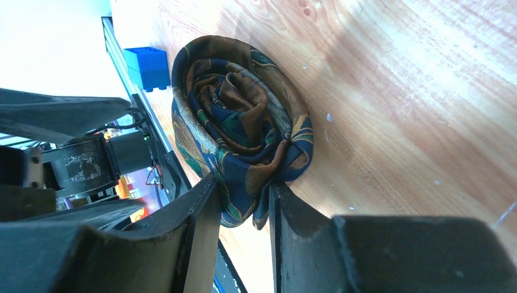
(1) Hey, the place where the fabric at [242, 125] is: how would the blue block at [146, 58] have to move to get there, in the camera's left/right, up/down and forward/back?
Solution: 11.1 cm to the right, 8.3 cm down, 15.2 cm back
(2) Considering only width, is the fabric at [242, 125] narrow enough to pass between fingers opened to 4.3 cm? True or false?
Solution: false
